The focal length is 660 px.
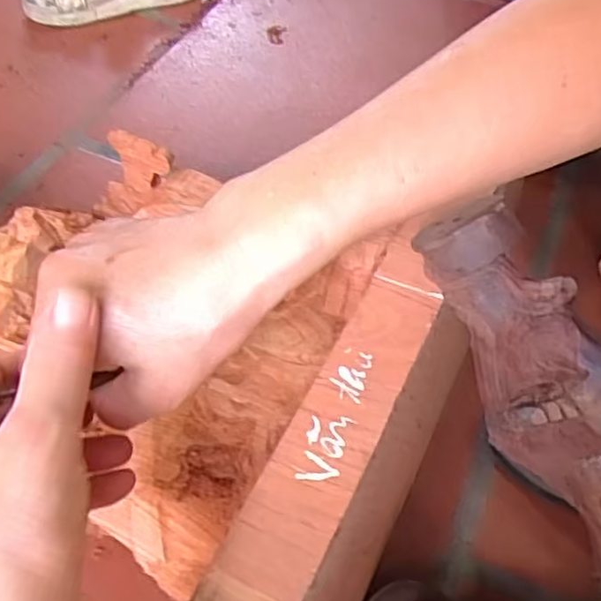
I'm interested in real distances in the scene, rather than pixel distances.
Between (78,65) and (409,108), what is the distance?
2.160 feet

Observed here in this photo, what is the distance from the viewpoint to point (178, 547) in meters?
0.365

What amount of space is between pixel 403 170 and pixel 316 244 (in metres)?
0.043

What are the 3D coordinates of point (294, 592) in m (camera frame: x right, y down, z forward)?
(-0.002, 0.108, 0.245)

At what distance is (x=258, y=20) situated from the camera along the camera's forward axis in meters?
0.877

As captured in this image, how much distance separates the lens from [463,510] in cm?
49.9

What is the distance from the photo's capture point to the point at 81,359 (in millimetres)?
231

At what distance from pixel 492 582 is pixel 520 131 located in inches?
13.64

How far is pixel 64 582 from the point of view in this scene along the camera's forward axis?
196mm

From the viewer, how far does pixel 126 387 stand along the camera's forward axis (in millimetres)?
266

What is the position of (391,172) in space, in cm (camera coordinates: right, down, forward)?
(3.5, -4.9, 24.8)

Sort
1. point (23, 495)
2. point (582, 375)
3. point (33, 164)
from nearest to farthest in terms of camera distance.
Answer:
point (23, 495) < point (582, 375) < point (33, 164)

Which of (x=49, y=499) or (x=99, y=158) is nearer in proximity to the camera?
(x=49, y=499)

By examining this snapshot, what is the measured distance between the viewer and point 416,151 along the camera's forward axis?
248 mm

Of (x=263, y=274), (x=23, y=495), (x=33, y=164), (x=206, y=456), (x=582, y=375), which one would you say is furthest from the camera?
(x=33, y=164)

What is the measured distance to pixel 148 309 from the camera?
0.248 meters

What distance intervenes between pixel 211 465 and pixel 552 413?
0.570 feet

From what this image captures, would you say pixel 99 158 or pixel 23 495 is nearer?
pixel 23 495

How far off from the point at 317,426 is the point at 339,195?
10.3 centimetres

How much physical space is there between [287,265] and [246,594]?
0.122 meters

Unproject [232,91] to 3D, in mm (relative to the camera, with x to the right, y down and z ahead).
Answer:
(-81, -251, 791)

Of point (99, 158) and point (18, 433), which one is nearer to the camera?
point (18, 433)

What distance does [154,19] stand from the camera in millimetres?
864
